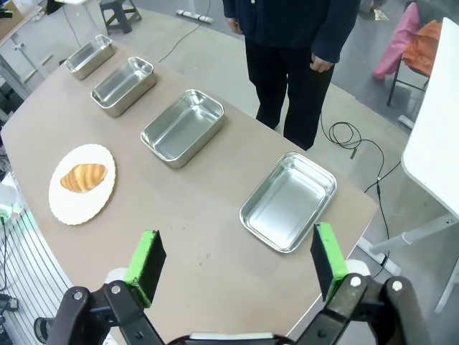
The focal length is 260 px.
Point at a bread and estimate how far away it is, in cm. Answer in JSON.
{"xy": [83, 177], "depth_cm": 56.6}
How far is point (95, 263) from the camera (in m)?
0.51
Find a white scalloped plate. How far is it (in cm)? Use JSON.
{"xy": [74, 208], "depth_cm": 56.3}
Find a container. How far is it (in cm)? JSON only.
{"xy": [131, 75], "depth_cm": 72.2}
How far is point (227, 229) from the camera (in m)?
0.52
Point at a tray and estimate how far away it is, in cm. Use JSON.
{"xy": [284, 208], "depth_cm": 52.4}
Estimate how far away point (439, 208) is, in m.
1.30
